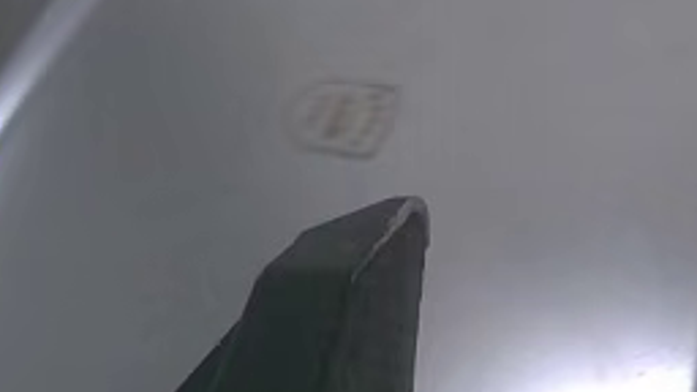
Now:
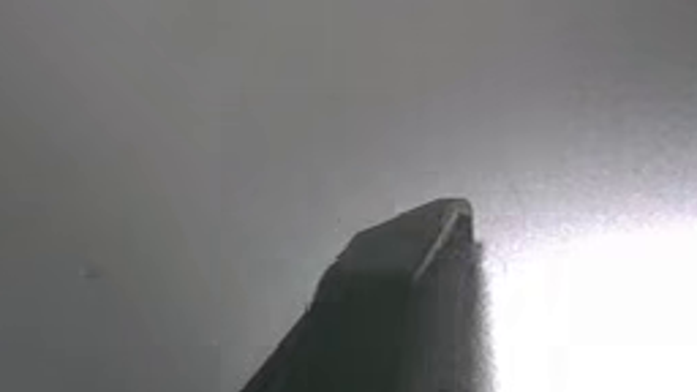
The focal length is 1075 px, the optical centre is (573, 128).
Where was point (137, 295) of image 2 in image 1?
[432, 5]
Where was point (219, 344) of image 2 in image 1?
[460, 30]
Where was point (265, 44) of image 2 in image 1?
out of view
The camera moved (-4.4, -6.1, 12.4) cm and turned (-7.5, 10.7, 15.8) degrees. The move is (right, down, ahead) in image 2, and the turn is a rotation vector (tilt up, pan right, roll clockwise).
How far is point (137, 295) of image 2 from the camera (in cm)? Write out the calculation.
Same point in image 1: (432, 5)
Lens distortion: small
Corrected for the turn = (432, 5) rotated by (7.5, -10.7, -15.8) degrees = (166, -73)
Shift in y = -73 - 295 = -368 px
Pixels from centre = -73 - 128 = -201 px
Depth = (focal length * move down - pixels from centre * move ahead) / shift = (1075 * (-6.1) - (-201) * 12.4) / (-368) = (-6557.5 - (-2492.4)) / (-368) = -4065.1 / (-368) = 11.0 cm
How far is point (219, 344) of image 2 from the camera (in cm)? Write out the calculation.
Same point in image 1: (460, 30)
Lens distortion: small
Corrected for the turn = (460, 30) rotated by (7.5, -10.7, -15.8) degrees = (204, -54)
Shift in y = -54 - 344 = -398 px
Pixels from centre = -54 - 128 = -182 px
Depth = (focal length * move down - pixels from centre * move ahead) / shift = (1075 * (-6.1) - (-182) * 12.4) / (-398) = (-6557.5 - (-2256.8)) / (-398) = -4300.7 / (-398) = 10.8 cm
